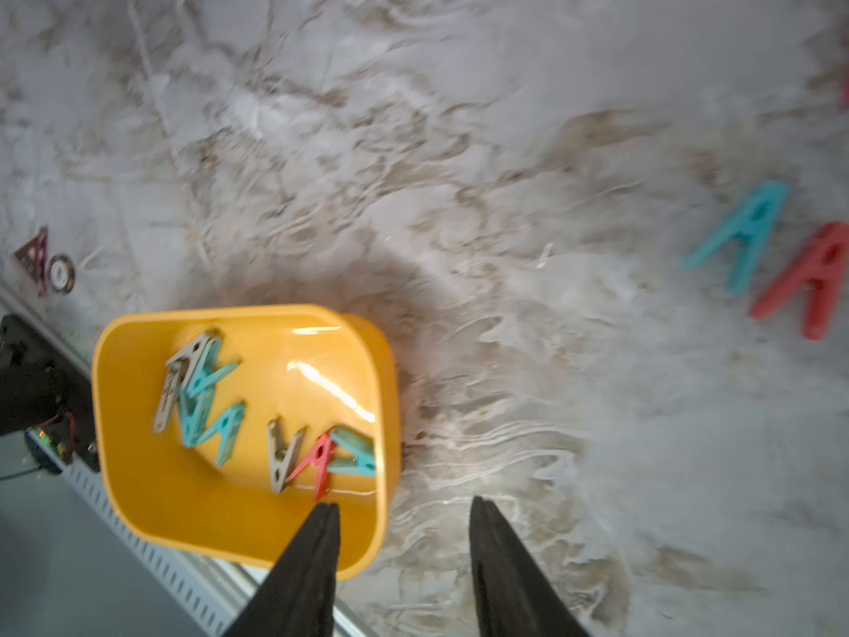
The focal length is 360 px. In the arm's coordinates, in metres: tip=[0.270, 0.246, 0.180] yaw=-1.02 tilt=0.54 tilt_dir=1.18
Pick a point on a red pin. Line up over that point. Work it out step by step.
Red pin: pixel (319, 454)
Where the gripper would land: (486, 386)
Offset right in the picture ≈ -0.128 m
Offset up in the picture ≈ -0.059 m
Picture right, in the arm's axes = (cos(yaw), sin(yaw)) = (cos(-1.02), sin(-1.02)) = (0.523, -0.852)
Picture up, in the arm's axes = (-sin(yaw), cos(yaw)) = (0.852, 0.523)
Move = offset right * picture right + offset up * picture up = -0.128 * (0.523, -0.852) + (-0.059) * (0.852, 0.523) = (-0.117, 0.078) m
Goal = tip + move = (0.270, 0.246) + (-0.117, 0.078) = (0.153, 0.324) m
Length of the move = sqrt((-0.117)^2 + 0.078^2) = 0.141 m
Lined up before the move (within 0.02 m)? 0.141 >= 0.02, so no
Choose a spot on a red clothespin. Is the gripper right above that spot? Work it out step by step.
Red clothespin: pixel (818, 268)
Where the gripper would land: (486, 386)
Offset right in the picture ≈ 0.167 m
Offset up in the picture ≈ 0.072 m
Picture right, in the arm's axes = (cos(yaw), sin(yaw)) = (cos(-1.02), sin(-1.02)) = (0.523, -0.852)
Picture up, in the arm's axes = (-sin(yaw), cos(yaw)) = (0.852, 0.523)
Move = offset right * picture right + offset up * picture up = 0.167 * (0.523, -0.852) + 0.072 * (0.852, 0.523) = (0.149, -0.105) m
Goal = tip + move = (0.270, 0.246) + (0.149, -0.105) = (0.419, 0.141) m
Length of the move = sqrt(0.149^2 + (-0.105)^2) = 0.182 m
Lined up (within 0.02 m)? 0.182 >= 0.02, so no
